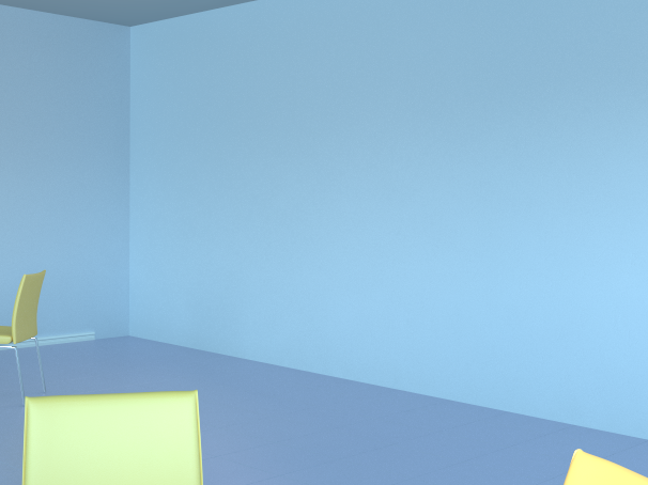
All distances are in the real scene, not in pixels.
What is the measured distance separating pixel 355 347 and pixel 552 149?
1.77m

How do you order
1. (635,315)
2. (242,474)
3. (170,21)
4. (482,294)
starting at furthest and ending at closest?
(170,21)
(482,294)
(635,315)
(242,474)

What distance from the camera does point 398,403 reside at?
521 cm

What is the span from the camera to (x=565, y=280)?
15.7 ft

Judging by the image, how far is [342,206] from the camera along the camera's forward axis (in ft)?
19.3

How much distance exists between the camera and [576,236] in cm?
474

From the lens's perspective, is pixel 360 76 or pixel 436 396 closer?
pixel 436 396

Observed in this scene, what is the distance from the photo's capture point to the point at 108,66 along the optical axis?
7.44m

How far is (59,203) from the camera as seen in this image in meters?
7.16

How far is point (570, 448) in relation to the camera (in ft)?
14.1

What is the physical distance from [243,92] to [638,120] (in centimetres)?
290

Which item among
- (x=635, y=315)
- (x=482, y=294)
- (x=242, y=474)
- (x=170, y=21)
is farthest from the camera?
(x=170, y=21)

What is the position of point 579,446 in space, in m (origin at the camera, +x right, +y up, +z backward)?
(1.16, -0.92, -4.34)

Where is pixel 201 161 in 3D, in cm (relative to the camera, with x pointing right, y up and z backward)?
(-90, 59, -694)

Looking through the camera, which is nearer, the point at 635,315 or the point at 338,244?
the point at 635,315

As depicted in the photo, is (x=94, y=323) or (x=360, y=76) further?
(x=94, y=323)

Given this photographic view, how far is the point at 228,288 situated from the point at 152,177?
1258mm

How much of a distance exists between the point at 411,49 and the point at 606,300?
192cm

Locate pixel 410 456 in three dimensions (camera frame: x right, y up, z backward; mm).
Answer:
(371, -925, -4111)

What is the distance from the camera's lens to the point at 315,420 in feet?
15.6

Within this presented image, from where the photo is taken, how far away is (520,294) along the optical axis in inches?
196

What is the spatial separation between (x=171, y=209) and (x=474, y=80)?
2.87m

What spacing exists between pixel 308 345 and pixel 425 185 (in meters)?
1.40
